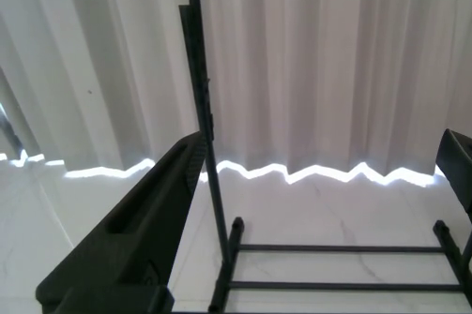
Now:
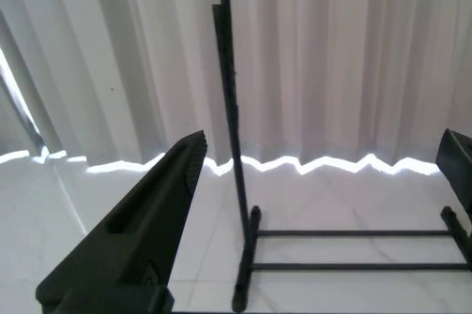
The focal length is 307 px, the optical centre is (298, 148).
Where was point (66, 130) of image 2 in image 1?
[43, 133]
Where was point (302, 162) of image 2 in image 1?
[290, 171]
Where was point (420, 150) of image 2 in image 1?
[415, 160]
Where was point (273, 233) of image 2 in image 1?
[255, 248]
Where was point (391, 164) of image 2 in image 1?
[384, 174]
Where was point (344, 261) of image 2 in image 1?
[329, 280]
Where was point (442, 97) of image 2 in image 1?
[437, 105]
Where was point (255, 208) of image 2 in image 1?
[237, 219]
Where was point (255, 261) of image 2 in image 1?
[234, 278]
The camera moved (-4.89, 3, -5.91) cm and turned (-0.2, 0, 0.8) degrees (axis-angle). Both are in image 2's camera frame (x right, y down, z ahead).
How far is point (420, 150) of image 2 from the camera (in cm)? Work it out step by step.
Match in image 1: (415, 160)
Lens distortion: small
Corrected for the turn = (415, 160) rotated by (0.2, 0, -0.8) degrees = (415, 157)
Shift in y = 157 - 150 = 7 px, too small to triangulate
Estimated depth ≈ 145.0 cm
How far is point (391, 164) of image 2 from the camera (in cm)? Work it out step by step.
Match in image 1: (384, 174)
Lens distortion: small
Corrected for the turn = (384, 174) rotated by (0.2, 0, -0.8) degrees = (384, 172)
Shift in y = 172 - 164 = 8 px, too small to triangulate
Estimated depth ≈ 144.5 cm
